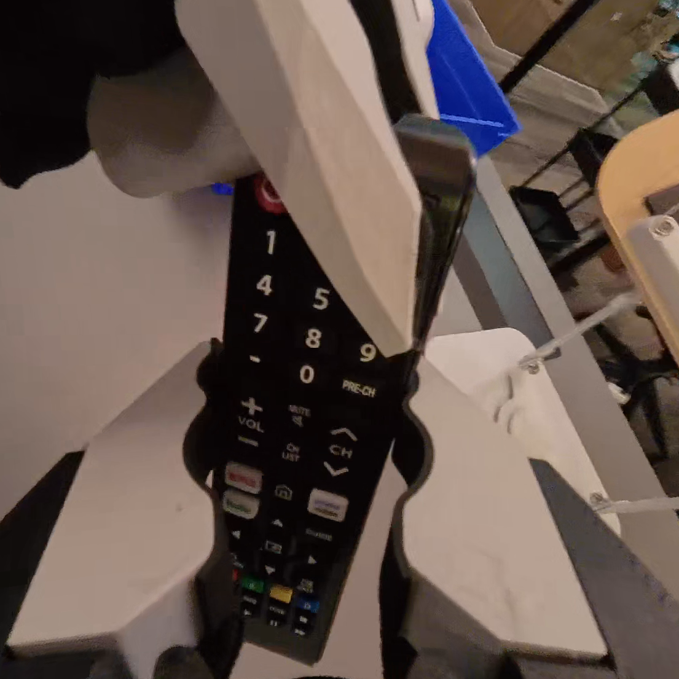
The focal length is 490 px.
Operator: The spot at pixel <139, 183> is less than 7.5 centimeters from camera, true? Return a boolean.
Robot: false
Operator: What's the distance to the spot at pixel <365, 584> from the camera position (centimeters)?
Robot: 29.0 centimeters
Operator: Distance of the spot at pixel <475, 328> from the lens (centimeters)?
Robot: 48.8 centimeters
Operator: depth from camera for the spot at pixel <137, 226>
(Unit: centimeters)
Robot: 32.4 centimeters
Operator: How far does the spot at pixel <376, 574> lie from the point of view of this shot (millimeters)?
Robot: 298 millimeters
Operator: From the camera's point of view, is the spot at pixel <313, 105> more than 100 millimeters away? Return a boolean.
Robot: false
